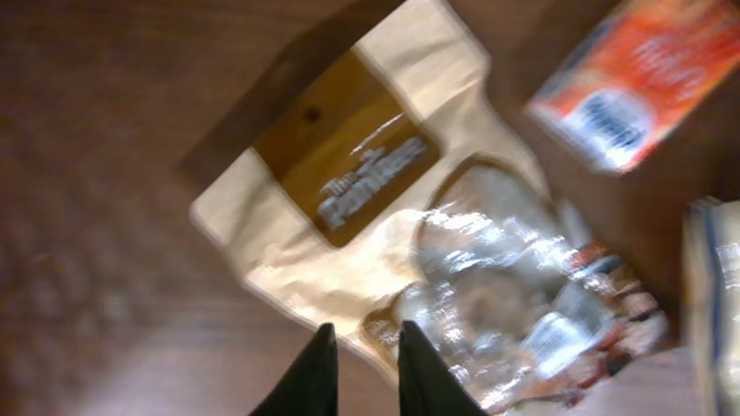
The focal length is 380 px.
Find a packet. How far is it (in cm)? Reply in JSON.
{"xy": [653, 58], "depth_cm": 15.8}
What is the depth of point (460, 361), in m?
0.194
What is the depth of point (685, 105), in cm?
16.1
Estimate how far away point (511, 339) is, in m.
0.192
